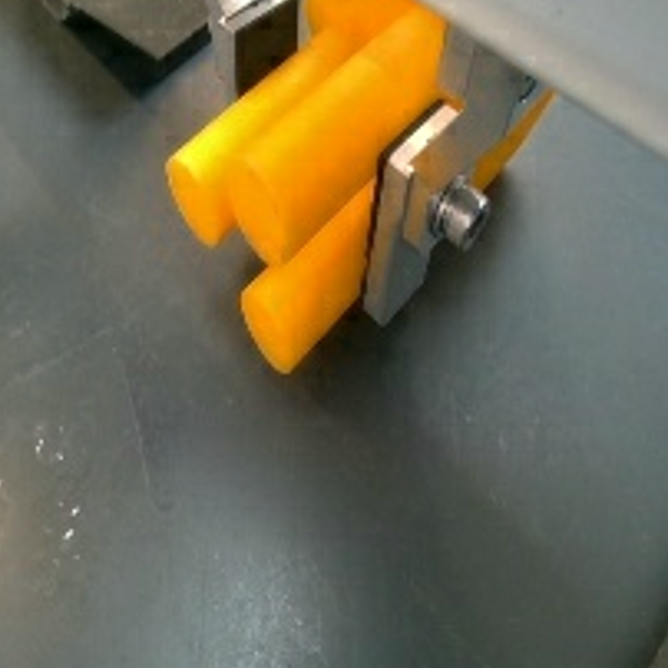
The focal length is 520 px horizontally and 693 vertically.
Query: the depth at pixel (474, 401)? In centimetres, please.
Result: That's 14.3 centimetres.
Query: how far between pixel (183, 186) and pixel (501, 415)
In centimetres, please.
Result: Roughly 9.3 centimetres.
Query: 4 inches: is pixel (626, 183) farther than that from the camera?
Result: yes
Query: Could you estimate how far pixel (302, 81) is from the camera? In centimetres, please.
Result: About 13.5 centimetres from the camera.
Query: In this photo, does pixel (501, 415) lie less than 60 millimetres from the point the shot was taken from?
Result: no
